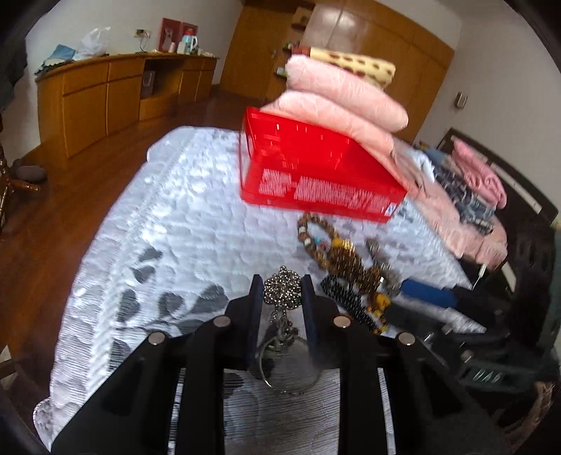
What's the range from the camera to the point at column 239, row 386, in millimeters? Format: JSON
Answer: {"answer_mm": 112}
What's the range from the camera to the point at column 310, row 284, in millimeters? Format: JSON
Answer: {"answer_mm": 108}
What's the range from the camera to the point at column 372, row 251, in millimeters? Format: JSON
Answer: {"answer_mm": 255}
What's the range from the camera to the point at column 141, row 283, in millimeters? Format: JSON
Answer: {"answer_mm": 140}
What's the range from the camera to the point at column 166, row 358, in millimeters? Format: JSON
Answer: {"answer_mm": 58}
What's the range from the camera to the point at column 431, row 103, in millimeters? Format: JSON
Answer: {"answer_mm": 2441}
